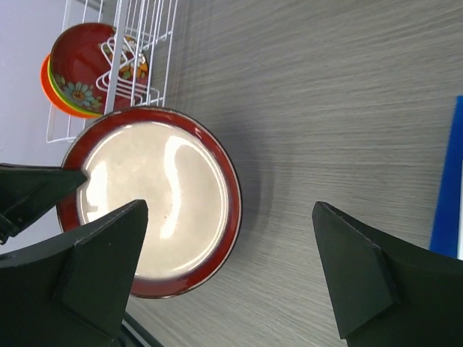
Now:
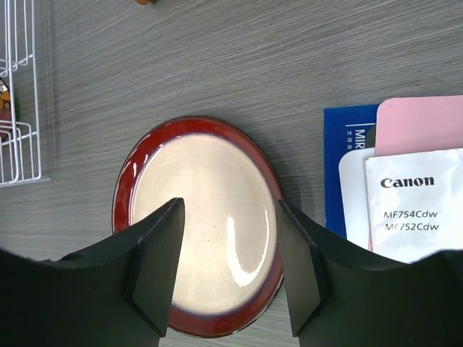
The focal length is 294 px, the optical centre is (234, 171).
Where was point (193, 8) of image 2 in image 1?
out of view
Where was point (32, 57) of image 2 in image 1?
[170, 33]
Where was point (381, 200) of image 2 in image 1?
out of view
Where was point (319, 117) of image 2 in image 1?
[448, 106]
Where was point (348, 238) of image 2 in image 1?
[460, 239]
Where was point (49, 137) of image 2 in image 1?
[171, 104]
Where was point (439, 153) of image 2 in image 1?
out of view
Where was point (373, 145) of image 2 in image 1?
out of view
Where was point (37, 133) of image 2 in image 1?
[163, 99]
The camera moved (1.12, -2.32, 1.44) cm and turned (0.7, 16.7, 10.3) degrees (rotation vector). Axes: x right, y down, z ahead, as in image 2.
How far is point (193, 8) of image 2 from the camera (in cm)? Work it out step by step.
In image 1: out of view, so can't triangulate
Estimated depth ≈ 29.7 cm
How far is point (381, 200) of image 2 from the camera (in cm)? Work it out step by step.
In image 1: out of view, so can't triangulate
Estimated depth ≈ 19.3 cm
